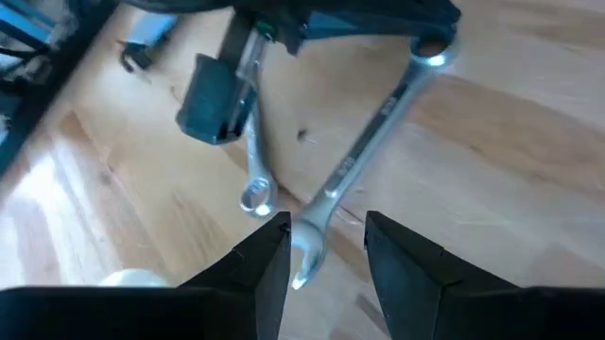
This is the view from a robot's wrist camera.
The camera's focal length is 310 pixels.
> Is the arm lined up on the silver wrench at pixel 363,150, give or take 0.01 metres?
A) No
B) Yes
A) No
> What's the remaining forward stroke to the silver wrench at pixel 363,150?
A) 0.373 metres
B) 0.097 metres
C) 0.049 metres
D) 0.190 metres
C) 0.049 metres
